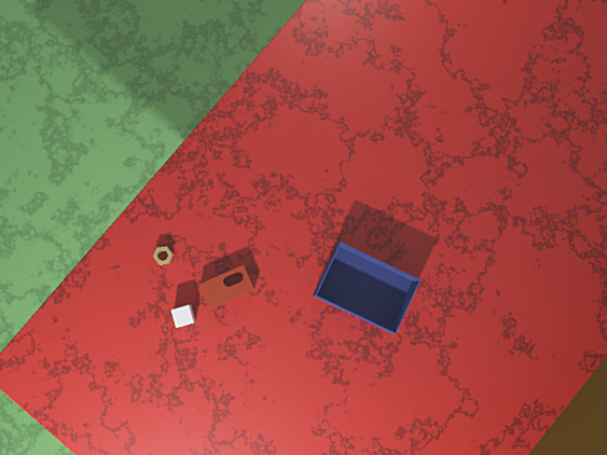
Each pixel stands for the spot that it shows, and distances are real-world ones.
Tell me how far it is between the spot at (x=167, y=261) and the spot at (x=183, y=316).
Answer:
3.5 inches
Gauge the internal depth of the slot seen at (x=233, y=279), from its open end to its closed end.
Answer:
0.6 inches
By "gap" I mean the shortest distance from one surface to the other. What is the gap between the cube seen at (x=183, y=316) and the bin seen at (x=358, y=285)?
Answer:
7.3 inches
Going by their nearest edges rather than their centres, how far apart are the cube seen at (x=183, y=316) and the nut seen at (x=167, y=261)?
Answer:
2.8 inches
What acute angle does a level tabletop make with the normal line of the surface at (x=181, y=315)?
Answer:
90 degrees
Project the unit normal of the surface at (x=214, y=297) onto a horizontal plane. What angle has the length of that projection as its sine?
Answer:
0 degrees
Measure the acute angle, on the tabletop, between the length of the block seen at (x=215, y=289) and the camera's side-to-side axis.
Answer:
24 degrees
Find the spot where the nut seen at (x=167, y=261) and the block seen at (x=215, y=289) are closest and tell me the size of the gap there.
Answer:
2.2 inches
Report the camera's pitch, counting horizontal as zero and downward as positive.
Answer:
82 degrees
